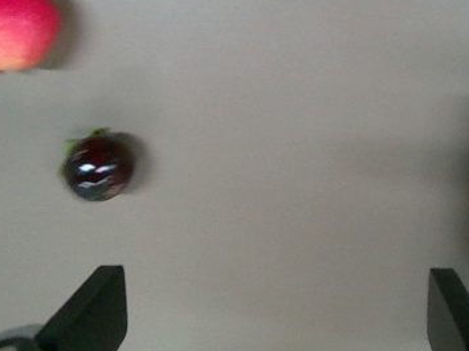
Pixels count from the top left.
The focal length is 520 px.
**In a per-half count of items, which half's total, right or left, does the plain pink-red round fruit at (5, 23) add to?**
left

**With sorted(objs, key=lambda o: -o.x), would the plain pink-red round fruit at (5, 23) appear after or before a detection at the image's centre column?**
after

